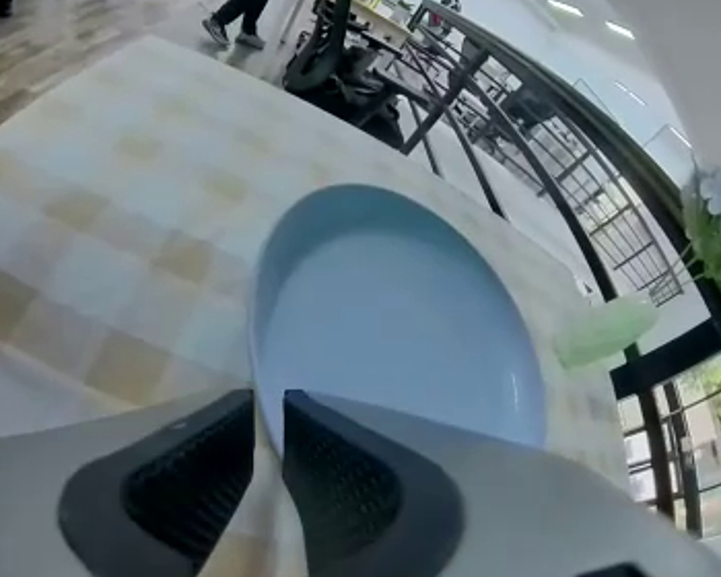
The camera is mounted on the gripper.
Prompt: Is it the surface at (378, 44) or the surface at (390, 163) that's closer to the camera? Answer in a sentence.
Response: The surface at (390, 163) is nearer.

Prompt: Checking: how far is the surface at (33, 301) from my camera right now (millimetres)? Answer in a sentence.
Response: I'd say 97 mm.

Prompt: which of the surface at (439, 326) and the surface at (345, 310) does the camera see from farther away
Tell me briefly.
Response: the surface at (439, 326)

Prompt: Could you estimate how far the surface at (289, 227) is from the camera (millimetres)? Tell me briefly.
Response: Looks like 181 mm.

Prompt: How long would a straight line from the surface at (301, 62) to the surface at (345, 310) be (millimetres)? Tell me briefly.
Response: About 1264 mm, straight-line.

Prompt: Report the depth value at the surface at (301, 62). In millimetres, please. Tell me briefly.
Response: Around 1052 mm.

